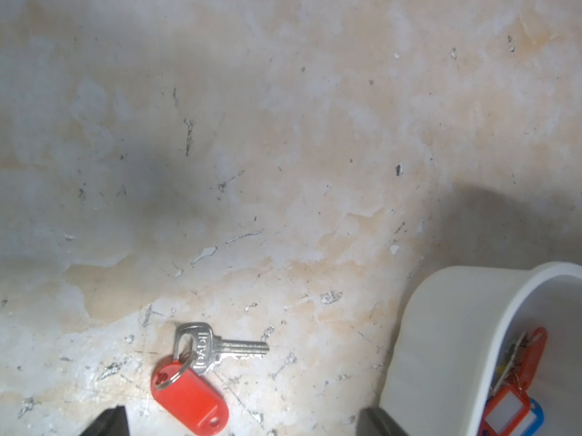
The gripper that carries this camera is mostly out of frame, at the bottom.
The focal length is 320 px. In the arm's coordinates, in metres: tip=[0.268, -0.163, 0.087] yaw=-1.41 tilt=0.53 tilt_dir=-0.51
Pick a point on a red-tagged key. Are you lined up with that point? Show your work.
Red-tagged key: pixel (186, 397)
Going straight down, the gripper lands at: (205, 338)
Offset right in the picture ≈ -0.011 m
Offset up in the picture ≈ -0.027 m
Picture right, in the arm's axes = (cos(yaw), sin(yaw)) = (cos(-1.41), sin(-1.41)) = (0.160, -0.987)
Picture up, in the arm's axes = (-sin(yaw), cos(yaw)) = (0.987, 0.160)
Move = offset right × picture right + offset up × picture up = -0.011 × (0.160, -0.987) + (-0.027) × (0.987, 0.160) = (-0.028, 0.007) m
New position = tip + move = (0.268, -0.163) + (-0.028, 0.007) = (0.240, -0.156) m
Length of the move = √((-0.028)² + 0.007²) = 0.029 m
Lined up (within 0.02 m)? 0.029 ≥ 0.02, so no
